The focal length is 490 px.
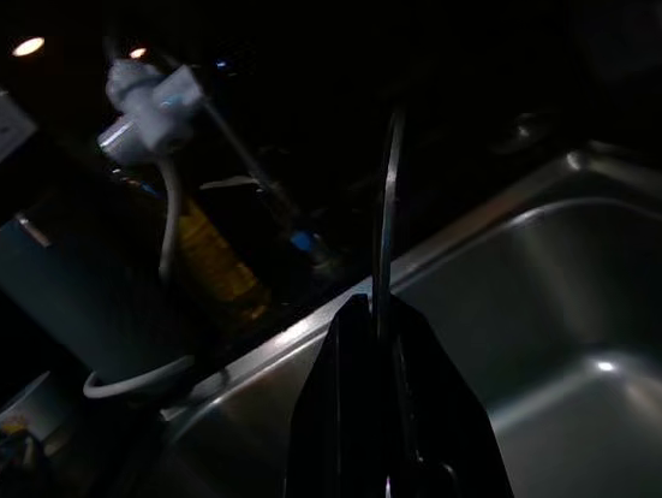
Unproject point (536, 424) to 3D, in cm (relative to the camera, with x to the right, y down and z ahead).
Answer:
(19.5, 16.6, 46.3)

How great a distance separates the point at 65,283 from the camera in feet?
1.59

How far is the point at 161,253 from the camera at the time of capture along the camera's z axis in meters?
0.51

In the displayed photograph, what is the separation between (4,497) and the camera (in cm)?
38.2

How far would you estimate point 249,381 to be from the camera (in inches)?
19.50

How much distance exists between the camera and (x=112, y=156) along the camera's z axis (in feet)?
1.07

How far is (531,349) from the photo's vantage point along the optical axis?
468mm

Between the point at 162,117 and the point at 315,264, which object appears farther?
the point at 315,264

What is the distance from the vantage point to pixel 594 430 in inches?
16.92

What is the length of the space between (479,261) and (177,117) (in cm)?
28.5

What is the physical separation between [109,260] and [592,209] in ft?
1.50

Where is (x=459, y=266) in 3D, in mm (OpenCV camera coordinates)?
(118, 16, 445)

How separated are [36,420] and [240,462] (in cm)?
27.2

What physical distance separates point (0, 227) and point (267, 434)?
13.07 inches

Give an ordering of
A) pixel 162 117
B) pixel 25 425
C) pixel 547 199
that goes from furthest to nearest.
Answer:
pixel 25 425 → pixel 547 199 → pixel 162 117

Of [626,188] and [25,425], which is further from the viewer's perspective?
[25,425]

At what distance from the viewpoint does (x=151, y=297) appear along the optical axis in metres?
0.53

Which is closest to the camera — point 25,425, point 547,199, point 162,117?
point 162,117

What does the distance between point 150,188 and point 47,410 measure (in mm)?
318

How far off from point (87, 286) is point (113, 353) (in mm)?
76

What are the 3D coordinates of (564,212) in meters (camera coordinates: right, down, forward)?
(0.198, -0.031, 0.410)

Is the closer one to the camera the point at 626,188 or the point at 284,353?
the point at 626,188

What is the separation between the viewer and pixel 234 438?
50.8 centimetres
